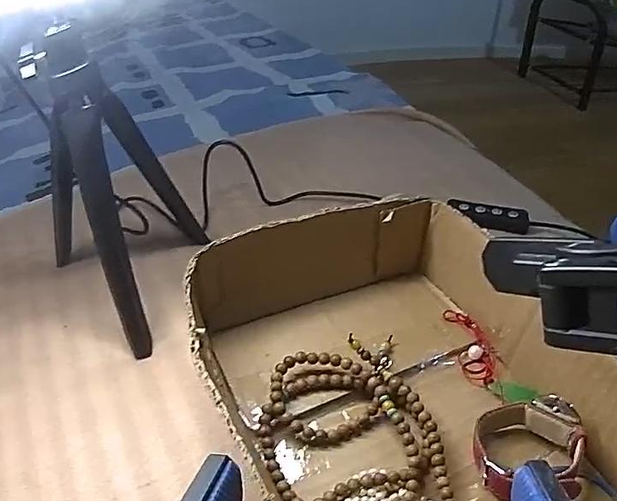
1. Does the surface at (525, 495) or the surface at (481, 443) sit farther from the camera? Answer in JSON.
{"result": "surface at (481, 443)"}
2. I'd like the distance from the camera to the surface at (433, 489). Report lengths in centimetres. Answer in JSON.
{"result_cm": 22.9}
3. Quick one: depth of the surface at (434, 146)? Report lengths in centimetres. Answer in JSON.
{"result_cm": 54.4}
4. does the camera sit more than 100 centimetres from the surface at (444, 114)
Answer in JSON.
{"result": true}
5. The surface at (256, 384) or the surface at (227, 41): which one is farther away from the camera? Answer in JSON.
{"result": "surface at (227, 41)"}
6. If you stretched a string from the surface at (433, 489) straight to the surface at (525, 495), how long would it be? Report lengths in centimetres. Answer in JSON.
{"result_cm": 14.7}
